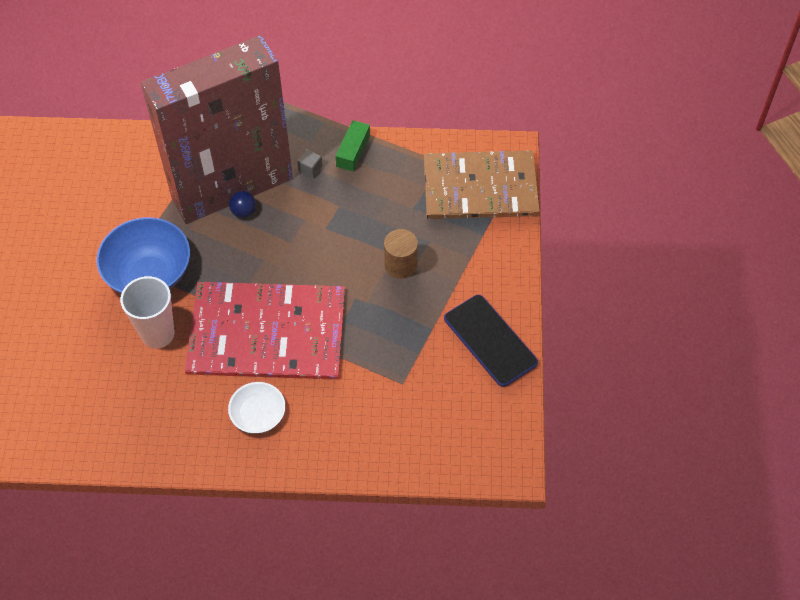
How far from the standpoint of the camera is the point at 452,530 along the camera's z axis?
2.691 metres

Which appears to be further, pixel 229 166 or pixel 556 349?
pixel 556 349

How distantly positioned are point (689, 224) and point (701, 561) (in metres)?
0.852

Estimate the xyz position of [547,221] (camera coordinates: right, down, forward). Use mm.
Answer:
(358, -191, 3098)

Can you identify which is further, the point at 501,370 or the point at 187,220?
the point at 187,220

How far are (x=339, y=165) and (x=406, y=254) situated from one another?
0.241 metres

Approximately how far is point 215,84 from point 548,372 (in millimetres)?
1323

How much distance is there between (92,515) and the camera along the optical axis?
2712mm

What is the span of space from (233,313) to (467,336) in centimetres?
35.3

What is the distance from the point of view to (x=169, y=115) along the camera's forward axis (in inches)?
70.86

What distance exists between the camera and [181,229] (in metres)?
2.014

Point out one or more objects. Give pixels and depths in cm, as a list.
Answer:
- bowl [256, 407]: 184.8 cm

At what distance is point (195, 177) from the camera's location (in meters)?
1.937

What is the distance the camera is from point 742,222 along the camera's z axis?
309.4 cm

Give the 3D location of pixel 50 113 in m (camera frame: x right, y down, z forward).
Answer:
(-0.898, -0.479, 3.279)

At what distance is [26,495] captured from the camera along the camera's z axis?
2736 mm

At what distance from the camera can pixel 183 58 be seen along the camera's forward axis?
337.4 centimetres

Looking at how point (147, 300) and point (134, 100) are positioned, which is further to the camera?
point (134, 100)
